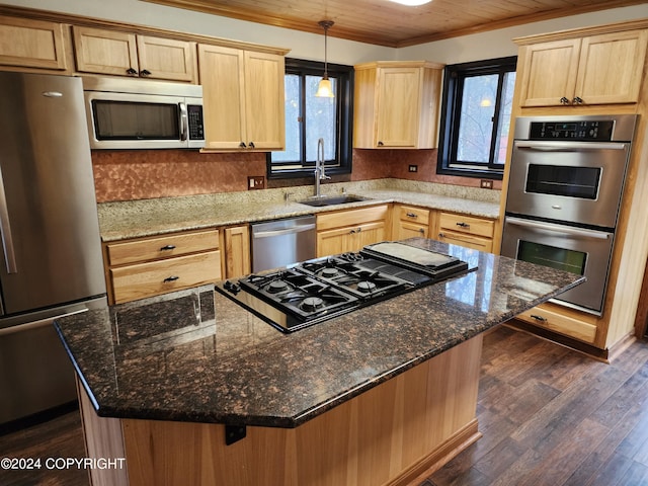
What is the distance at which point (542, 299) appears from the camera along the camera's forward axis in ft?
5.24

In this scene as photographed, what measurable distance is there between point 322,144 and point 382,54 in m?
1.41

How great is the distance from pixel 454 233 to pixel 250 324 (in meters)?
2.77

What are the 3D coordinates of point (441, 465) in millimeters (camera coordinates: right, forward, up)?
(576, 2041, -1085)

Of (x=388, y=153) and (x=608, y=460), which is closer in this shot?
(x=608, y=460)

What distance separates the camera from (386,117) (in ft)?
13.9

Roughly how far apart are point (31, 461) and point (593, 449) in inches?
112

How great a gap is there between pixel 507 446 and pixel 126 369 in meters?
1.98

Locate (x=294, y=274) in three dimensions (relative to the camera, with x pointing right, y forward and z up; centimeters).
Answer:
(-12, 175, -13)

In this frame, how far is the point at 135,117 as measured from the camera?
8.96 feet

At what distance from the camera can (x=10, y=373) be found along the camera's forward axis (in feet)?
7.39

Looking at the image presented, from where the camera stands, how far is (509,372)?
286 centimetres

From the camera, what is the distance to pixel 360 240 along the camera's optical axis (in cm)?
401

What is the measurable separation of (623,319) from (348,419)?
8.81 ft

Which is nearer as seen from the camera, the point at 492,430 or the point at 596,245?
the point at 492,430

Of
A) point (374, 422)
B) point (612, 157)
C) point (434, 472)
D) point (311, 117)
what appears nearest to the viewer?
point (374, 422)

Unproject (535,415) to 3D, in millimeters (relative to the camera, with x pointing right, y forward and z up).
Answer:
(1221, 2418, -999)

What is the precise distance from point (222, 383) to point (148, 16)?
3055mm

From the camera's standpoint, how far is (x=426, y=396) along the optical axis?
185cm

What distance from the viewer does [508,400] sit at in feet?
8.39

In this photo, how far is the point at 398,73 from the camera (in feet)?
13.5

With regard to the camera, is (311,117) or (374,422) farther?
(311,117)

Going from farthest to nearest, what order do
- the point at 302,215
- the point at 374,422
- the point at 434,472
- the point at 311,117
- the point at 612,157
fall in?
the point at 311,117 > the point at 302,215 > the point at 612,157 > the point at 434,472 > the point at 374,422
